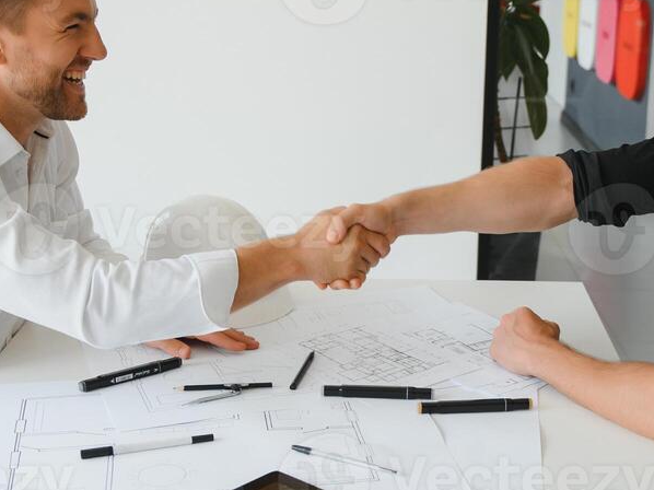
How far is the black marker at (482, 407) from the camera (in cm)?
176.1
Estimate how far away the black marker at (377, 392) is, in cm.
179.6
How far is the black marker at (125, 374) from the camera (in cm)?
186.3
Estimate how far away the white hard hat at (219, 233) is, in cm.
211.3
